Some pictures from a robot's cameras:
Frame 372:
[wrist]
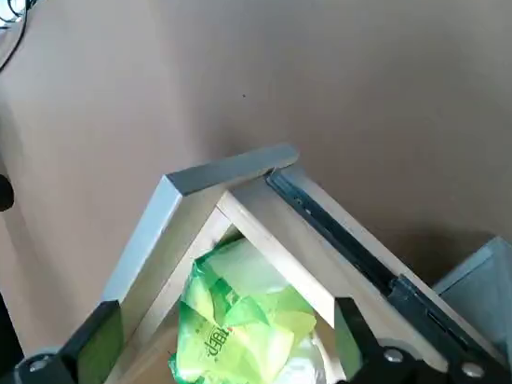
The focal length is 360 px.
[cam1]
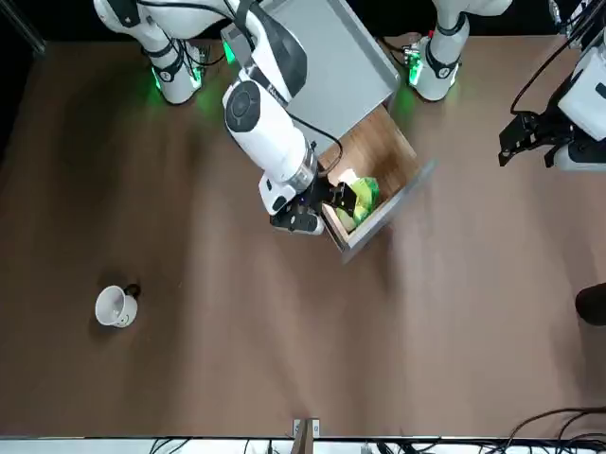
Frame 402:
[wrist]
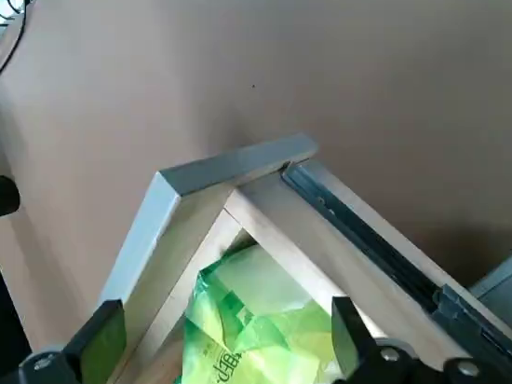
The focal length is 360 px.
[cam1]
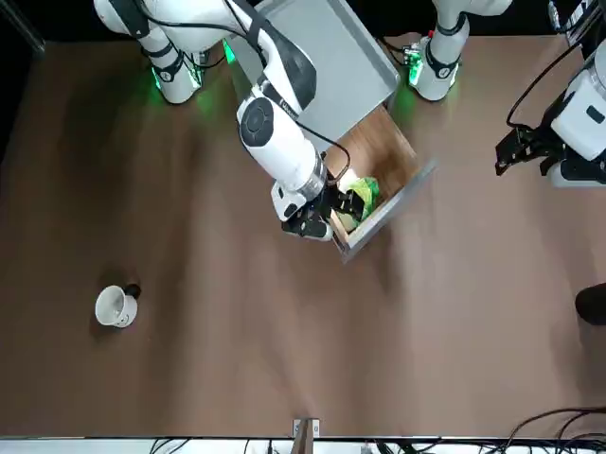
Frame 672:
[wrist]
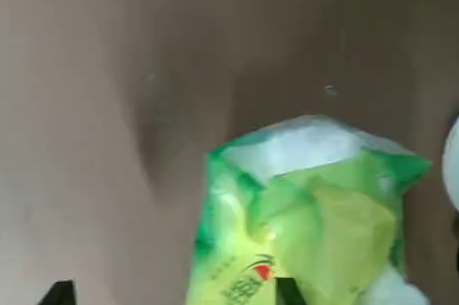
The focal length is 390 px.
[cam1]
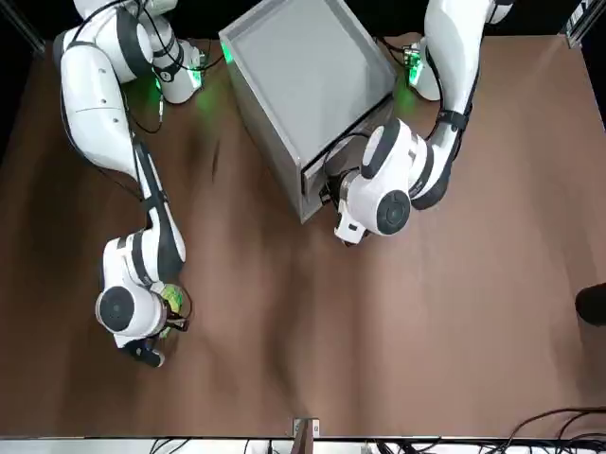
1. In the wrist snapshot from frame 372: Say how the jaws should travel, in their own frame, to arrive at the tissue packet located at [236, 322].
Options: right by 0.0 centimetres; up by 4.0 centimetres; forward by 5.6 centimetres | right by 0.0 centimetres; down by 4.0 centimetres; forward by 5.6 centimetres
right by 0.0 centimetres; down by 4.0 centimetres; forward by 5.6 centimetres
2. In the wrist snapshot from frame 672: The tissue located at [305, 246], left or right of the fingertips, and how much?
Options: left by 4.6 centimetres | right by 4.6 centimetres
right by 4.6 centimetres
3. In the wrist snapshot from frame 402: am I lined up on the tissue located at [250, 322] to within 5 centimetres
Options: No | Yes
Yes
